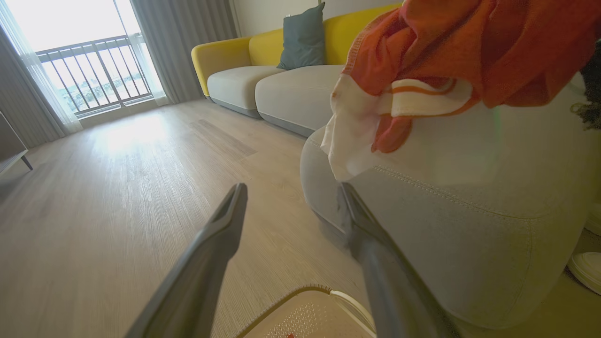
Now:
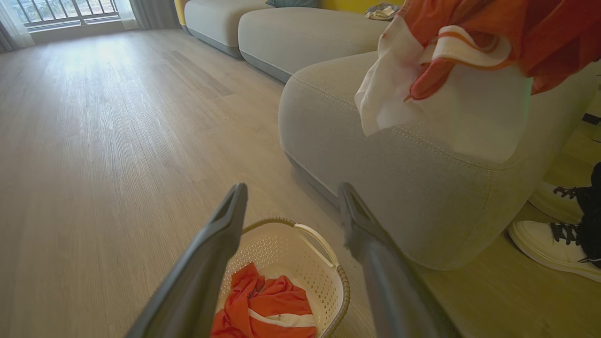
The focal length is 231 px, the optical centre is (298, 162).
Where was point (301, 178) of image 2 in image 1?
[331, 232]
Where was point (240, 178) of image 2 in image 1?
[270, 238]
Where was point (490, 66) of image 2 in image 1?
moved
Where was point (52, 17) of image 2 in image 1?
[97, 103]
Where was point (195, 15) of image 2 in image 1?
[217, 87]
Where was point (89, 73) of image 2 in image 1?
[129, 150]
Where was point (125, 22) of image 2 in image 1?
[157, 100]
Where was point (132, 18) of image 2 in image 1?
[163, 95]
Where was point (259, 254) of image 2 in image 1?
[298, 324]
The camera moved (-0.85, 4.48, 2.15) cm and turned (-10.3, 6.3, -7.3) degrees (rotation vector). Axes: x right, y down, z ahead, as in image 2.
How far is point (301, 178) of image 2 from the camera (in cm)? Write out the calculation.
Same point in image 1: (331, 232)
Lens distortion: small
Without the rotation = (331, 232) rotated by (10.3, -6.3, 7.3) degrees = (298, 190)
Shift in y = 190 - 178 = 12 px
Pixels from centre = 190 - 162 = 28 px
Depth = (focal length * move down - pixels from centre * move ahead) / shift = (231 * 4.48 - 28 * 2.15) / 12 = (1034.88 - 60.2) / 12 = 974.68 / 12 = 81.2 cm
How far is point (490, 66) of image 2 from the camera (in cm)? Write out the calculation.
Same point in image 1: it moved, so can't triangulate
Depth ~ 16.0 cm
